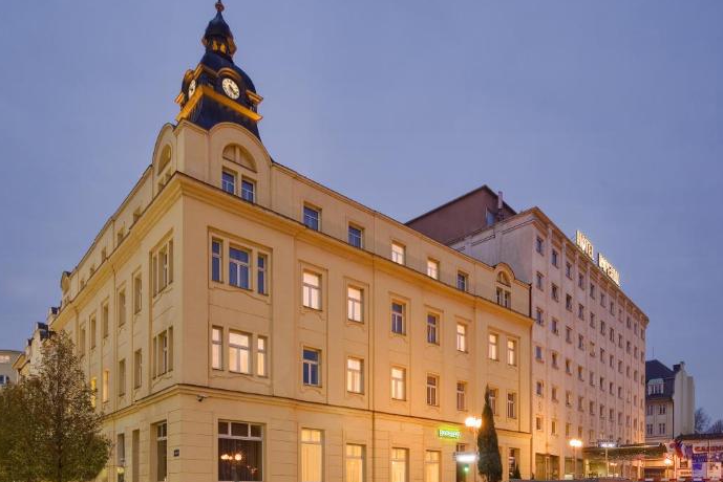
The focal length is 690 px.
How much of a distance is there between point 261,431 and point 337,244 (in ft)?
32.8

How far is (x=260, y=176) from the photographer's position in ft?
106

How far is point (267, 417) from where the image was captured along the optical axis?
97.1 feet

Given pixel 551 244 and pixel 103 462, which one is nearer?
pixel 103 462

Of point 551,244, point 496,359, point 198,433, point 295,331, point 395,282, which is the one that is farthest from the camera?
point 551,244

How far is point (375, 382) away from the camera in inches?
1407

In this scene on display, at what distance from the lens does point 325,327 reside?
33.7m

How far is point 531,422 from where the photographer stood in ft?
158

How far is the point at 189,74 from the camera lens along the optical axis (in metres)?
37.5

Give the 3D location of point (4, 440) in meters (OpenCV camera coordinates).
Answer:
(-16.31, 9.18, 32.05)

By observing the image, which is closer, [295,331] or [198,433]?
[198,433]

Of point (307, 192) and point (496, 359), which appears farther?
point (496, 359)

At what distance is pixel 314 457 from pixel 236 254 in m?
10.1

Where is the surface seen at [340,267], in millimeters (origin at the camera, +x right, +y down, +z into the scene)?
(-1050, 1385, 35204)

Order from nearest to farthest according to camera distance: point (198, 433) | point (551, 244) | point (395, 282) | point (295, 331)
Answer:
1. point (198, 433)
2. point (295, 331)
3. point (395, 282)
4. point (551, 244)

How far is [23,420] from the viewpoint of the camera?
29.1 m

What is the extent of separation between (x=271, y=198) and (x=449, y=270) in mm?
15310

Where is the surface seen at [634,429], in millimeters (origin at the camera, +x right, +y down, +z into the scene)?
(30021, 20725, 73410)

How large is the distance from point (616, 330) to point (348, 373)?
44.5 metres

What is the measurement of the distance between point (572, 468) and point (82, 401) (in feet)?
132

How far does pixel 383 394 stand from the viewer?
36.2 meters

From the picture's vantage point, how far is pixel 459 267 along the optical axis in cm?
4469

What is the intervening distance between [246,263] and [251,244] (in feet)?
2.88
